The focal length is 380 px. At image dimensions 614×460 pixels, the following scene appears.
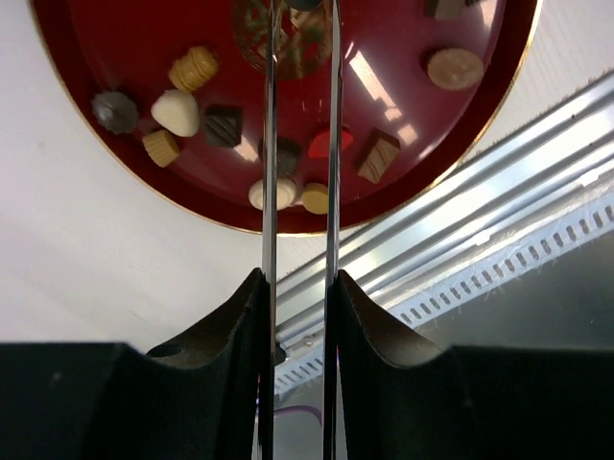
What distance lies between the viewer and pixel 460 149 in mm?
264

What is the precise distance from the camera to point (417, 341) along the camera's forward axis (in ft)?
0.27

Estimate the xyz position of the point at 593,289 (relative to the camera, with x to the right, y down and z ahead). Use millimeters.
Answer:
(271, 55, 353)

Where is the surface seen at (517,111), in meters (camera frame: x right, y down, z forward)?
(0.153, -0.088, 0.273)

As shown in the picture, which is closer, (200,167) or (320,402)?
(200,167)

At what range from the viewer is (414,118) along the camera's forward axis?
273mm

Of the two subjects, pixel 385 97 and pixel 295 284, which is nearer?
pixel 385 97

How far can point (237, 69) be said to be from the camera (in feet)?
0.85

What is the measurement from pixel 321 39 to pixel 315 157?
0.267 ft

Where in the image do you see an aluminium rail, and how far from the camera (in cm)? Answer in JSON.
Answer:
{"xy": [460, 220], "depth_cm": 32.1}

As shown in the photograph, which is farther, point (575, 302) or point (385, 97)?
point (575, 302)

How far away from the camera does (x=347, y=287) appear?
119mm

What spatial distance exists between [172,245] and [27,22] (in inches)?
7.51

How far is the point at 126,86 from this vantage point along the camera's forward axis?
0.27m

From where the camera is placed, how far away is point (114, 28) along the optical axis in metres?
0.25

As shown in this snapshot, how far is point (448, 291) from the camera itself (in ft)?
1.18

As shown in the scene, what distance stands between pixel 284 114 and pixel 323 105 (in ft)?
0.10

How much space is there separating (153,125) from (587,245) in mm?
376
